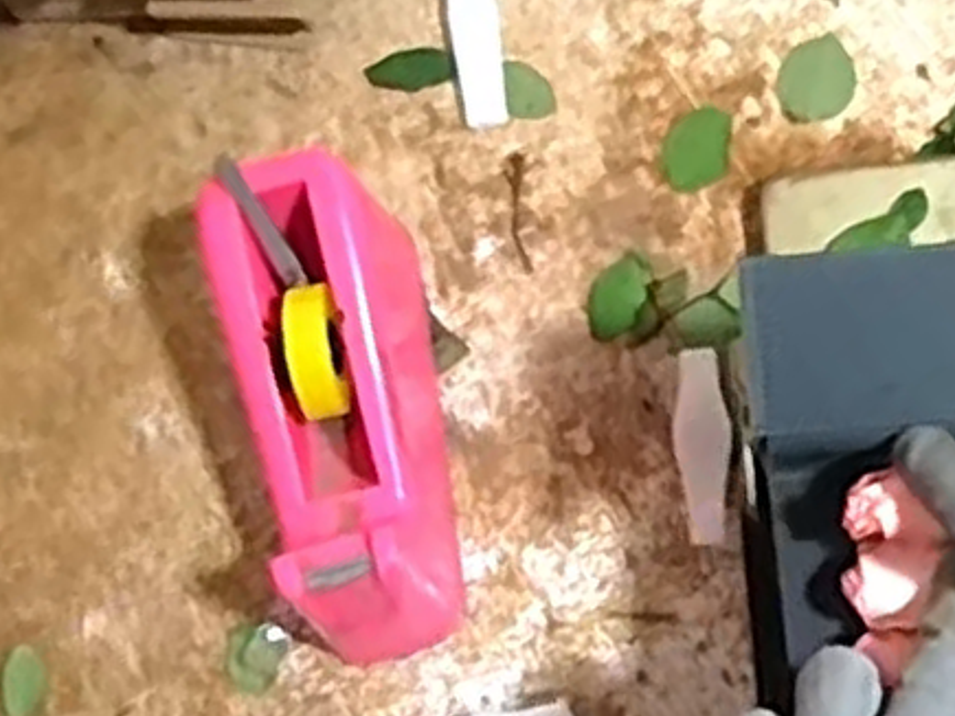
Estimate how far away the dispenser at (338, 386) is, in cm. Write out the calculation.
Edge pixels: (288, 150), (400, 661)
Real size ≈ 22.4 cm
Size in the image = √((400 - 288)² + (661 - 150)²) = 523 px
Focal length ≈ 1380 px
Distance from the camera = focal length × real size / size in the image = 1380 × 22.4 / 523 = 59.1 cm
